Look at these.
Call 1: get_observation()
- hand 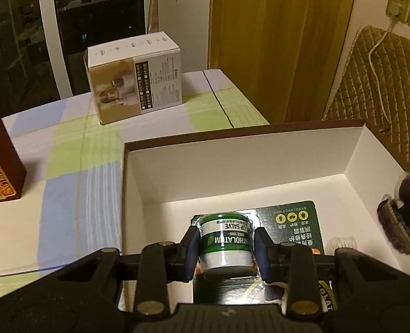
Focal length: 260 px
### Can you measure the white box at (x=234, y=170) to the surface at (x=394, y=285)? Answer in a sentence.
The distance is about 0.310 m.

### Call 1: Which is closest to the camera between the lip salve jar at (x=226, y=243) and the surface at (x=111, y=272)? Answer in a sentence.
The surface at (x=111, y=272) is closer to the camera.

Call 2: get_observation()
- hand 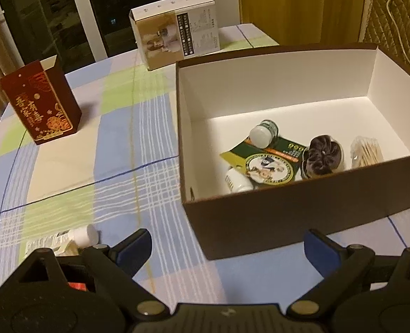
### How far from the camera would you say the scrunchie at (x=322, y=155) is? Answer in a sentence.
It's 0.314 m away.

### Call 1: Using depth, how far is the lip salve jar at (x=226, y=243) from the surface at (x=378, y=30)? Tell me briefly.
Best guess: 0.830 m.

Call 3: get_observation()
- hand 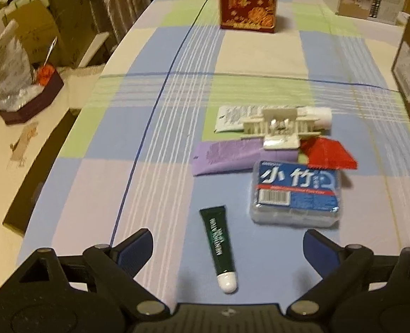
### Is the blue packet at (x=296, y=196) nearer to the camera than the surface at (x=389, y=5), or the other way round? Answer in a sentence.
That's the blue packet at (x=296, y=196).

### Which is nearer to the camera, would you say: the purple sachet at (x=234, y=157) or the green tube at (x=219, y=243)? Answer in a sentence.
It's the green tube.

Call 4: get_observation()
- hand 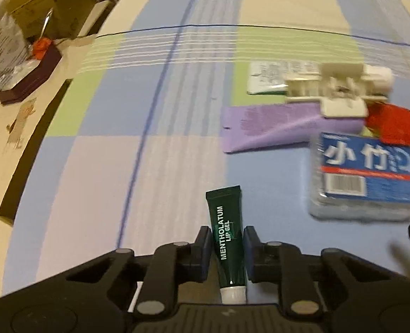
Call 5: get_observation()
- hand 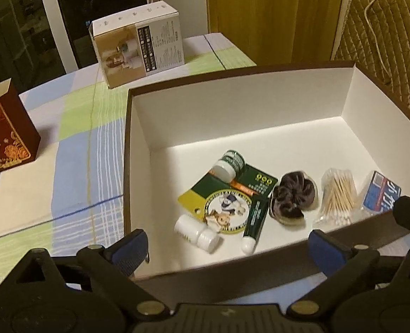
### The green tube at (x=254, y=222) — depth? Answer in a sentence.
It's about 0.311 m away.

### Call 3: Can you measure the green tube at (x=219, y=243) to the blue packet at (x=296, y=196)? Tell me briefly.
Looks like 0.081 m.

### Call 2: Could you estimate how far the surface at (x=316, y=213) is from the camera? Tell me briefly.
About 0.234 m.

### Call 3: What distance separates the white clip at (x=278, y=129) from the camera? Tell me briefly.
Roughly 0.260 m.

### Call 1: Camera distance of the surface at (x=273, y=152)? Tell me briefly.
0.354 m.

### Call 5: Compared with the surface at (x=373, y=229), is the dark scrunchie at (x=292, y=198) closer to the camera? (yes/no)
no

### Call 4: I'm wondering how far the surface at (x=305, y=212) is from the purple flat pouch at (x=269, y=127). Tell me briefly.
Estimated: 0.070 m.

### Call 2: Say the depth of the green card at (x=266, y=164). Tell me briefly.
About 0.346 m from the camera.

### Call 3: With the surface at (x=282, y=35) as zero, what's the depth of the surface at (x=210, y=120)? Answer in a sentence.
My estimate is -0.120 m.

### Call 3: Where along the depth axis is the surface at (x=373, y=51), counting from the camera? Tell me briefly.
Somewhere near 0.417 m.

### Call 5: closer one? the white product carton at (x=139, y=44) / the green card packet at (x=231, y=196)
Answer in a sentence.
That would be the green card packet.

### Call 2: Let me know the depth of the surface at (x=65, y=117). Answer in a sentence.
It's 0.457 m away.

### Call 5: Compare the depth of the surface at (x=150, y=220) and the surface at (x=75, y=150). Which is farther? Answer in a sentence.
The surface at (x=75, y=150), it's more distant.

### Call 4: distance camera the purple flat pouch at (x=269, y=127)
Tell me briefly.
Estimated at 0.199 m.

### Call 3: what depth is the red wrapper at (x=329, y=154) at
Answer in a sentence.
I'd say 0.240 m.

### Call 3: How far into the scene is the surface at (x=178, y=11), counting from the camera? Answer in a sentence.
It's roughly 0.553 m from the lens.

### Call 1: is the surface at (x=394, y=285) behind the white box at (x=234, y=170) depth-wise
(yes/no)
no

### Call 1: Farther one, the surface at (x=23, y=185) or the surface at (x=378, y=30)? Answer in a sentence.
The surface at (x=378, y=30) is farther.

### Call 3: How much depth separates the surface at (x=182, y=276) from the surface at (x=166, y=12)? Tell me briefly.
About 0.332 m.

